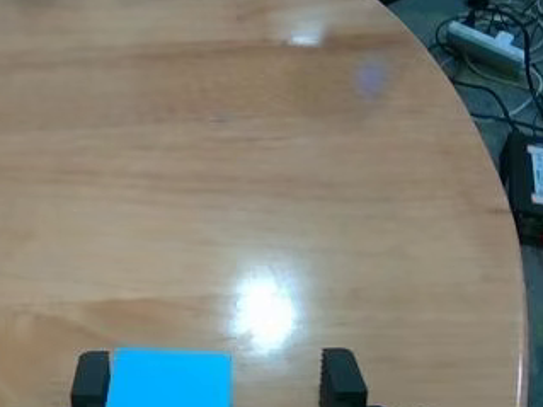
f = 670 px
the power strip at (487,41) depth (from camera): 1.62 m
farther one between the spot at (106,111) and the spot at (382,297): the spot at (106,111)
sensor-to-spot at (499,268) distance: 0.24 m
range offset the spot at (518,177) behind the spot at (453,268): 1.08 m
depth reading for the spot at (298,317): 0.22 m
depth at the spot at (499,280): 0.23 m
